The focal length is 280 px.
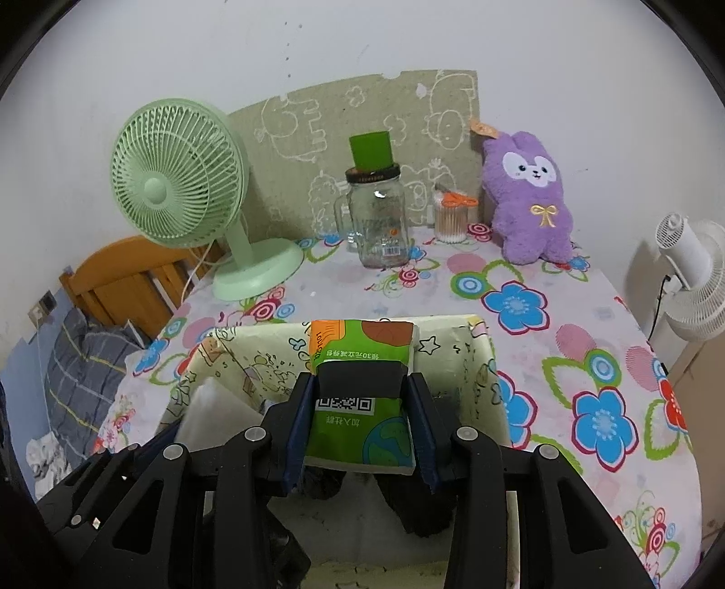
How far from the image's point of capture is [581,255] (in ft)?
1.111

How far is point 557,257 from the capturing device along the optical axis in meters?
0.324

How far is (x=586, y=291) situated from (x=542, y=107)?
0.321 m

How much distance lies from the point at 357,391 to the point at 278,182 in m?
0.469

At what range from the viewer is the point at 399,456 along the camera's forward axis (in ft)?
0.317

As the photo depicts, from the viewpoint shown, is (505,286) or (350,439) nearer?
(350,439)

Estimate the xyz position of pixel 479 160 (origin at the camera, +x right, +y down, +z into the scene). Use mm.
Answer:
(202, -255, 395)

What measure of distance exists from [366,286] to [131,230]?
658 mm

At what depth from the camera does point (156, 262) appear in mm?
564

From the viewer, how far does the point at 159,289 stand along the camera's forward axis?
0.663m

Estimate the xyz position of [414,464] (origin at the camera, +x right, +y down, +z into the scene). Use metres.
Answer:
(0.021, 0.060, 0.096)

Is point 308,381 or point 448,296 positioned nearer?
point 308,381

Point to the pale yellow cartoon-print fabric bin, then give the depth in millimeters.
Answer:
(484,385), 126 millimeters

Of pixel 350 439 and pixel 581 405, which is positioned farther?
pixel 581 405

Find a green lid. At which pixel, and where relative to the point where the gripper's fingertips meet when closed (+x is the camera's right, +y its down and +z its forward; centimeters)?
[371, 152], offset (1.3, -22.8, 17.1)

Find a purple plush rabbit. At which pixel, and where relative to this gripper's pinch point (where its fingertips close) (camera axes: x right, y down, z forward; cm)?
(529, 200), offset (23.1, -18.8, 18.1)

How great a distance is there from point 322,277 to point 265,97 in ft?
1.104

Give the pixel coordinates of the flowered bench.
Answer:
(588,363)

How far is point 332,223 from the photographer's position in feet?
1.673

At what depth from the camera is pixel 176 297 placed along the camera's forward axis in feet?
2.095

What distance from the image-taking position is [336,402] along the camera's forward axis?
4.21 inches

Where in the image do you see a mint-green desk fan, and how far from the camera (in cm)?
[181, 190], 25.2 cm
